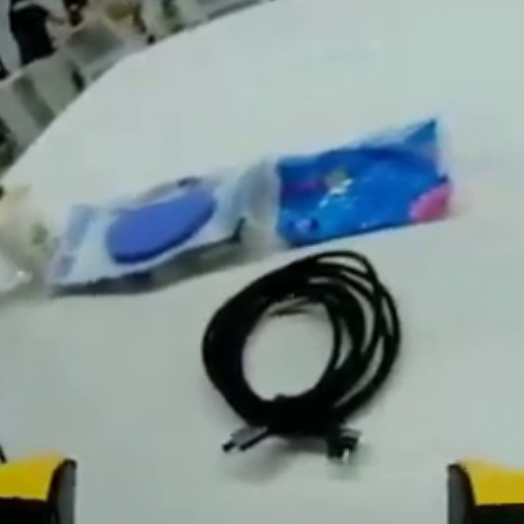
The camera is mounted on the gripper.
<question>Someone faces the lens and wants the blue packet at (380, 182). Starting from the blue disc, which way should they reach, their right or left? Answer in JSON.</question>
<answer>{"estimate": "left"}</answer>
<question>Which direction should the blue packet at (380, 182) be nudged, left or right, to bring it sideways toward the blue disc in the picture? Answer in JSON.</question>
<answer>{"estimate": "left"}</answer>
